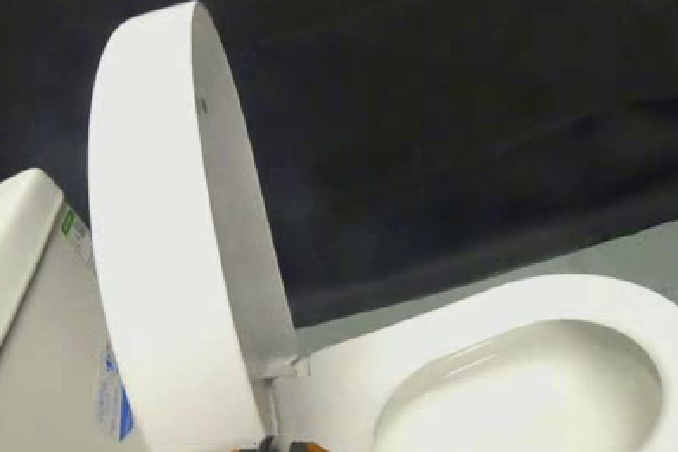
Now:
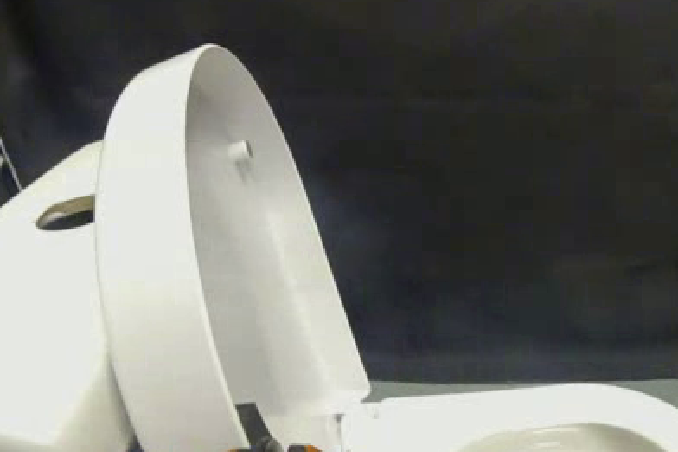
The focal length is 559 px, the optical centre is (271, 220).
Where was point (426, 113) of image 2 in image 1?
[295, 48]
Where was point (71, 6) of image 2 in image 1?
out of view
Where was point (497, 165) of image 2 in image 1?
[390, 74]
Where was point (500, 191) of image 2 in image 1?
[406, 97]
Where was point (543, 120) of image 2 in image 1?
[417, 15]
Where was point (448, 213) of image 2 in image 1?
[366, 134]
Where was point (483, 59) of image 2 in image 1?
out of view
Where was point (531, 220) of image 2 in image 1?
[453, 114]
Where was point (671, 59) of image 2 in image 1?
out of view
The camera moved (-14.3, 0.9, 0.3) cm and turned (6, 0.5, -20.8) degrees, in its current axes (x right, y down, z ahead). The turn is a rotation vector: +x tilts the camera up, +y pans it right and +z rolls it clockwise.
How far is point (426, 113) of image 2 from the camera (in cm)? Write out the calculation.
In image 1: (295, 48)
Lens distortion: too large to triangulate
Estimated depth: about 96.4 cm
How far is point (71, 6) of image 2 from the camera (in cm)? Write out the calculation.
In image 1: out of view, so can't triangulate
Estimated depth: about 91.7 cm
